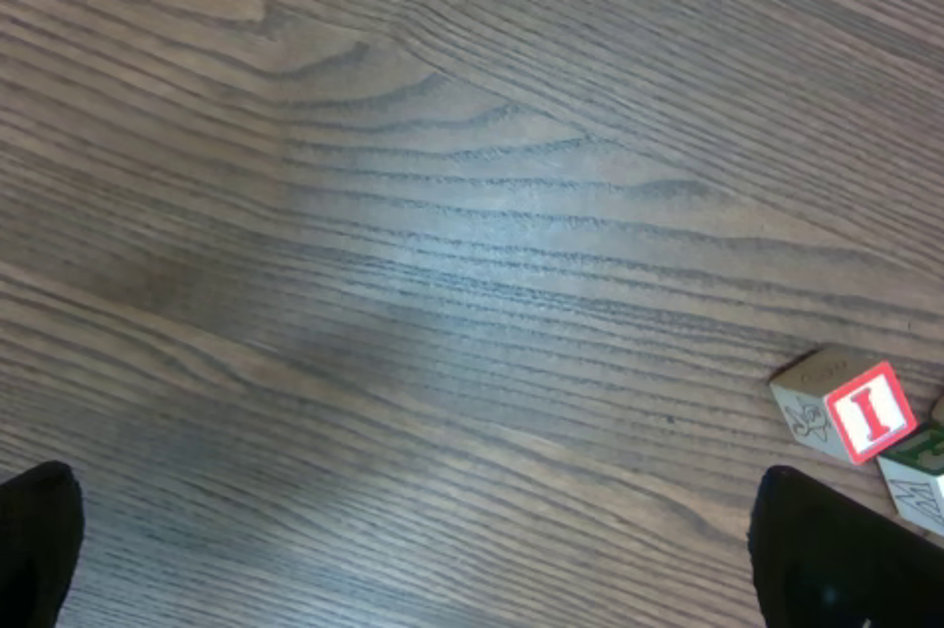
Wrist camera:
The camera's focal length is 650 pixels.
The side of the gripper that the pale wooden block located at 837,391 is on is the right.
Along where the gripper points, the separation between its tips and the pale wooden block located at 837,391 is 12.2 cm.
